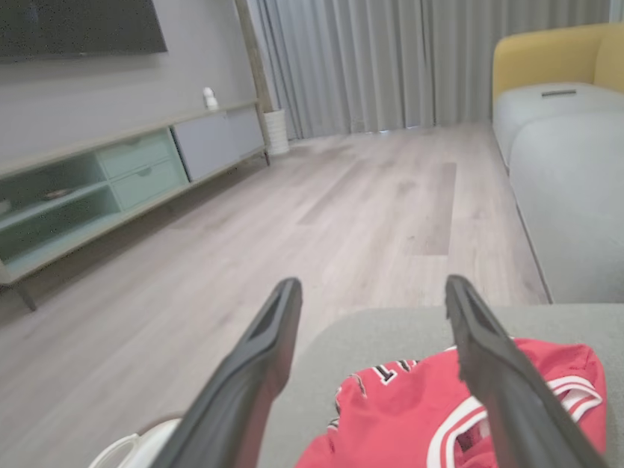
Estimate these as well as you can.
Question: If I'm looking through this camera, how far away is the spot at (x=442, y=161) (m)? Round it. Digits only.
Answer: 2.3

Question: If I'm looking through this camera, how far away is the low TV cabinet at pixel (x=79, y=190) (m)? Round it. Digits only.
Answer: 1.8

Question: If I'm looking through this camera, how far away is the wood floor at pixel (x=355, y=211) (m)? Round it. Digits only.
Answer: 1.8

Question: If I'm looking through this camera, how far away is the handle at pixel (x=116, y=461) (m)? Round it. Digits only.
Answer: 0.6

